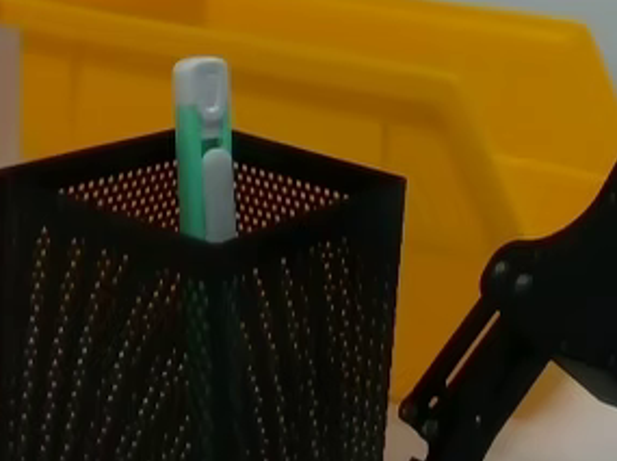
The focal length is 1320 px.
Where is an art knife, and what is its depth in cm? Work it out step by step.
Location: (202, 165)
Edge pixels: (177, 150), (231, 148)
Span in the image = √((231 − 177)² + (150 − 148)²) = 54 px
Real span ≈ 1.4 cm
Distance = focal length × real span ÷ span in the image = 1320 × 1.4 ÷ 54 = 34.2 cm
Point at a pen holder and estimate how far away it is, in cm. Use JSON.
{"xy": [193, 379], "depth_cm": 29.0}
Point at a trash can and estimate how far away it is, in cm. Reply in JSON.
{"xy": [353, 68], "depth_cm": 42.7}
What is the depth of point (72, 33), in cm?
46.5
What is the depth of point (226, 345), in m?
0.288
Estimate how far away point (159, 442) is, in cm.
29.8
